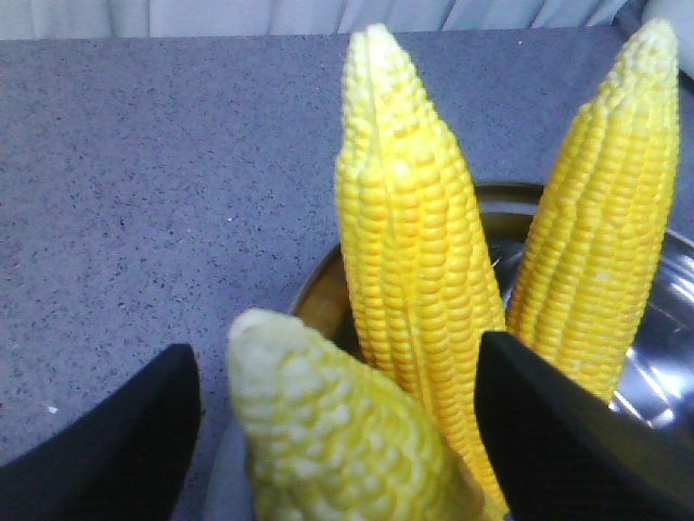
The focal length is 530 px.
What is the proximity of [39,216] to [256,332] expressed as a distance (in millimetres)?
292

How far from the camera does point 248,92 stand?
444 mm

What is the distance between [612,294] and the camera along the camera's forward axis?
0.650 feet

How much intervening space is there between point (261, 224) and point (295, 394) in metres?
0.284

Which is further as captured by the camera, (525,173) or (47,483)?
(525,173)

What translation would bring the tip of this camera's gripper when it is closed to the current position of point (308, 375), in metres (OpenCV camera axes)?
(-0.004, -0.008, -0.033)

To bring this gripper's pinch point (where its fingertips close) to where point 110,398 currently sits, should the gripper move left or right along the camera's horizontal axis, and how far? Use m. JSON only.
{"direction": "left", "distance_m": 0.038}

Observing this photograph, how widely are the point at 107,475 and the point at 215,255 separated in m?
0.272

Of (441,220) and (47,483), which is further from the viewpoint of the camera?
(441,220)

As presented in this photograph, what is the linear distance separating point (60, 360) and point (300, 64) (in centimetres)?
32.2

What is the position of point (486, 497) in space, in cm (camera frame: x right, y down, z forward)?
(3.3, 5.7, 11.9)

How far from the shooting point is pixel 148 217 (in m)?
0.345

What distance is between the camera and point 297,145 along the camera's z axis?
42.0cm

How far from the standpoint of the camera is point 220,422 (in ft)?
0.917

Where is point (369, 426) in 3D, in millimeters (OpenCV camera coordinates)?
(6, 32, 93)

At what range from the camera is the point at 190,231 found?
1.137 ft

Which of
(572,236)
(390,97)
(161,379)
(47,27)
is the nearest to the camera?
(161,379)

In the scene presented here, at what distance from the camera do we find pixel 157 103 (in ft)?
1.344

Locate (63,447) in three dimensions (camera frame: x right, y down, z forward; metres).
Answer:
(-0.038, 0.030, 0.077)

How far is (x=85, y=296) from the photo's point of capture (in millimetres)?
302

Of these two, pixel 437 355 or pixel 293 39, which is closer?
pixel 437 355

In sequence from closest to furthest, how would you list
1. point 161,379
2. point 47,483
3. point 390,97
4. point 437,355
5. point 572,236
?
point 47,483, point 161,379, point 390,97, point 437,355, point 572,236

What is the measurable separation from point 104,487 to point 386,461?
4.6cm

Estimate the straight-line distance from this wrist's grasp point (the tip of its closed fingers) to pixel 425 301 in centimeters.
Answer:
4.9

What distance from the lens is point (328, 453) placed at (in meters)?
0.089

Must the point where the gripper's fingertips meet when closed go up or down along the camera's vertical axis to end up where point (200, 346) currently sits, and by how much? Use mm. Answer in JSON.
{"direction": "down", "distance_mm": 30}

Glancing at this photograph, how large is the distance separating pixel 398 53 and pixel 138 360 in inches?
8.67
